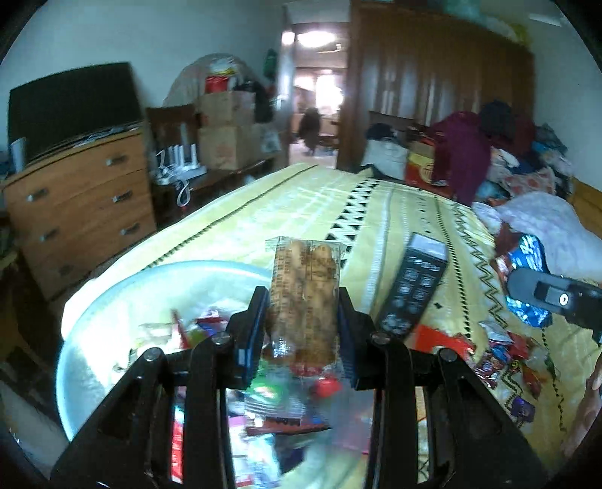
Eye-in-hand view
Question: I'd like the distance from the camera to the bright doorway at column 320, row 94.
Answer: 154.0 in.

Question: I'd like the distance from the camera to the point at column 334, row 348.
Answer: 3.8 in.

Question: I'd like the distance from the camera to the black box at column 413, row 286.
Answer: 12.7 in.

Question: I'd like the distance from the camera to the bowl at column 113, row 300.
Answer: 9.0 in.

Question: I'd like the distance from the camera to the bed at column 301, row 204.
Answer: 32.9 in.

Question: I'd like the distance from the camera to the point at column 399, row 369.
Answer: 2.4 in.

